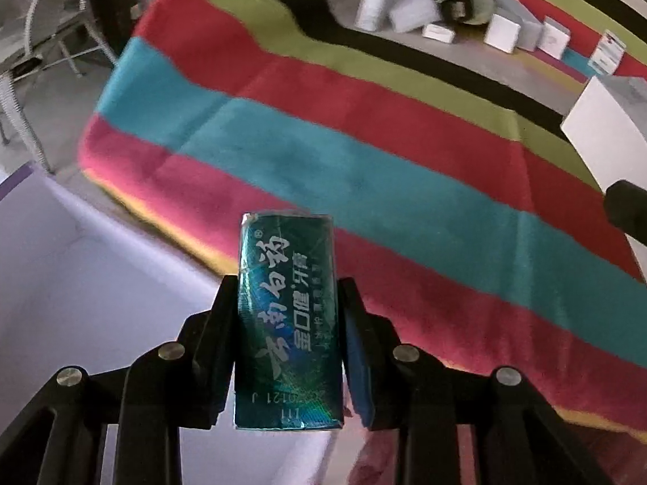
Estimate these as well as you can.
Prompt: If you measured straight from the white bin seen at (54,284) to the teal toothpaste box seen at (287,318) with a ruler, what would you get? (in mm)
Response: 285 mm

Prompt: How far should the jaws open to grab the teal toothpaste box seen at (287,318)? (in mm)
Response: 27 mm

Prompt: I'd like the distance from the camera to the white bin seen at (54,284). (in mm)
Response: 267 mm

